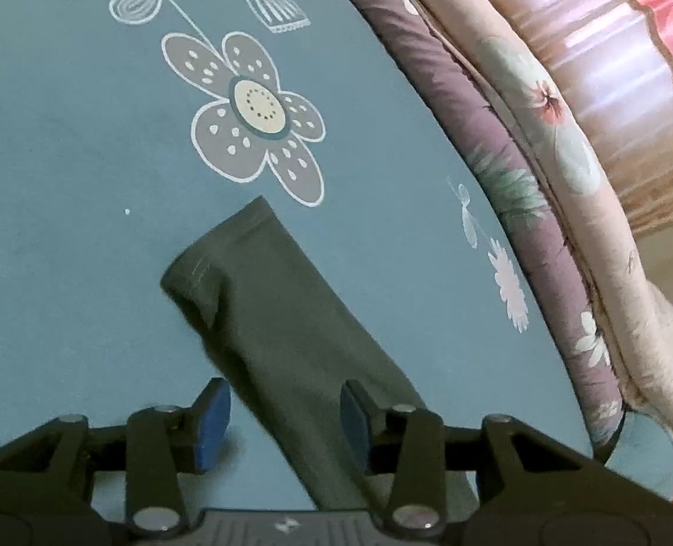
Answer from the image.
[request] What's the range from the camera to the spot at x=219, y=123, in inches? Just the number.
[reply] 12.2
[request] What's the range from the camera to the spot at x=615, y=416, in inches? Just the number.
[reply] 31.0
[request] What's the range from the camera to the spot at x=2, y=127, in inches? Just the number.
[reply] 7.1
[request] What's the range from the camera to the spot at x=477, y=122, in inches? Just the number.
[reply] 27.7
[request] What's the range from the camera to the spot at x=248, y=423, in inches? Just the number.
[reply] 9.0
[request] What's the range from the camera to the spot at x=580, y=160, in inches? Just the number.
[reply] 26.4
